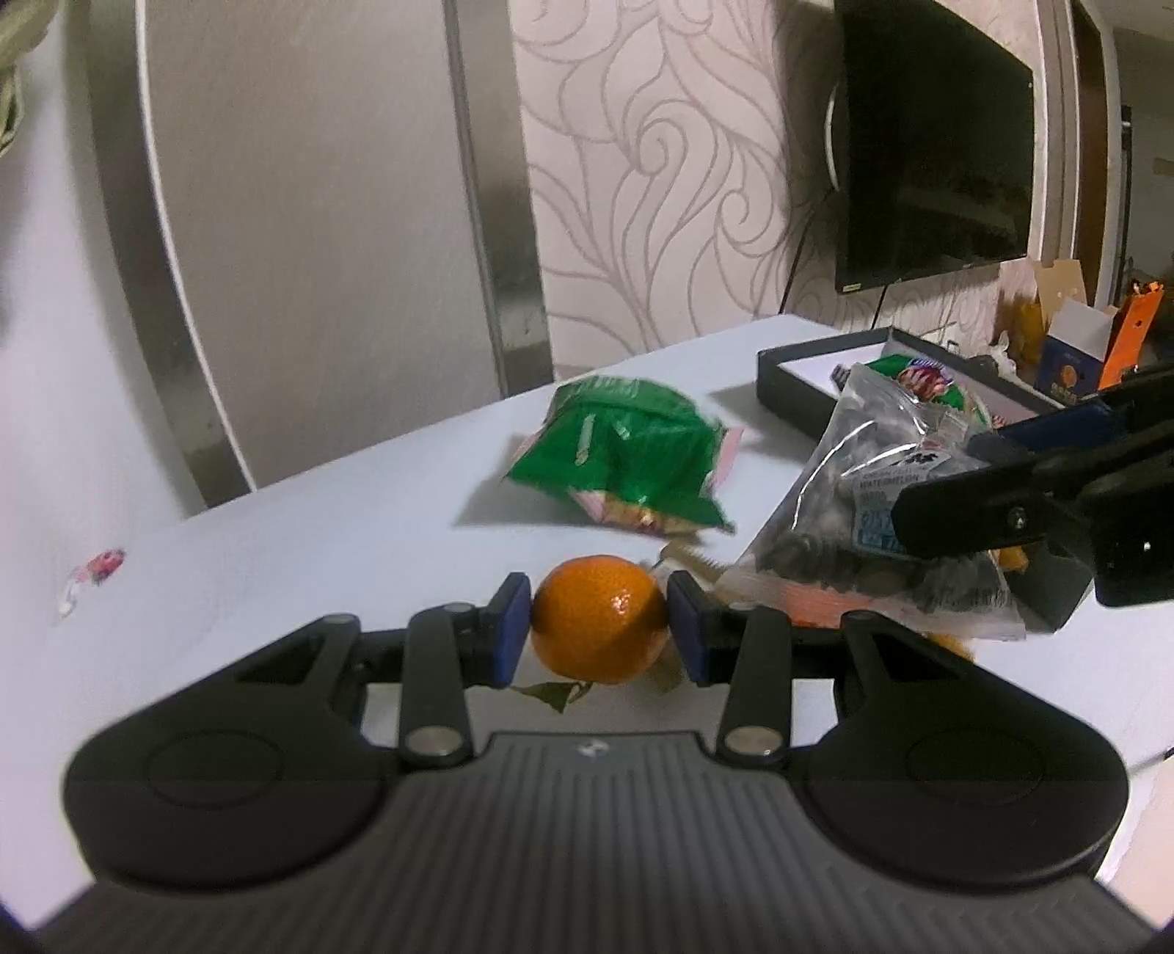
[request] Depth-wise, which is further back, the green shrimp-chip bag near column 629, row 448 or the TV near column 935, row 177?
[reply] TV
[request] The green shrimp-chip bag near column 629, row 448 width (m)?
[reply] 0.087
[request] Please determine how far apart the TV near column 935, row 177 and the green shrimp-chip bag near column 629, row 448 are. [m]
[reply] 0.850
